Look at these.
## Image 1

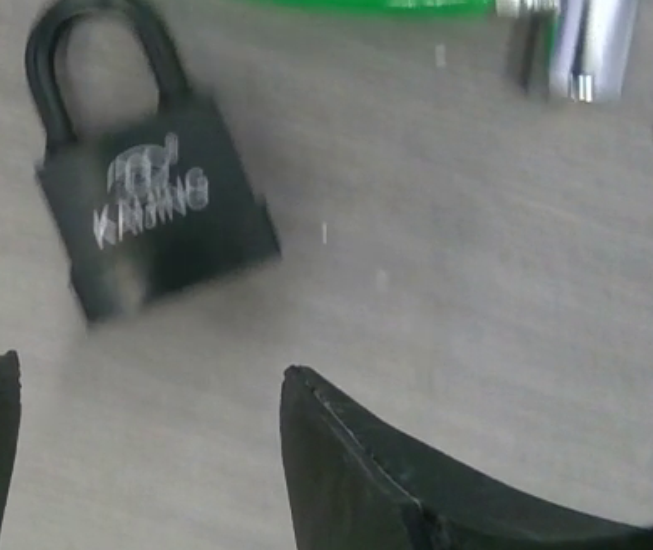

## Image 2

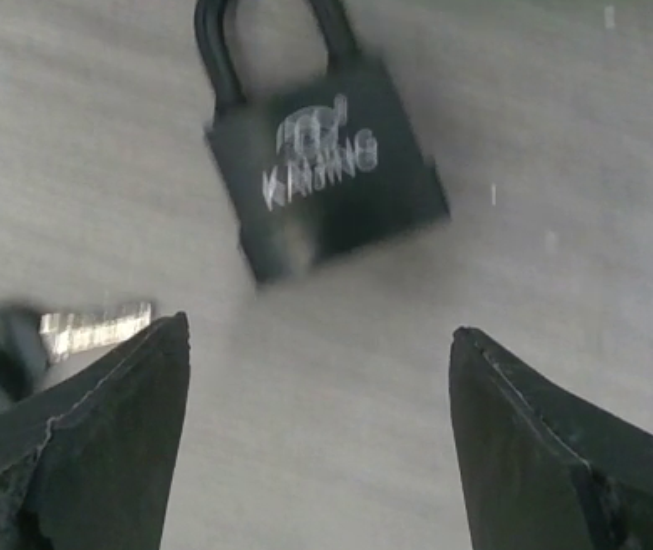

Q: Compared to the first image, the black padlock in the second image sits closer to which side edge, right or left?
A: right
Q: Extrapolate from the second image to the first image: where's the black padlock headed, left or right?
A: left
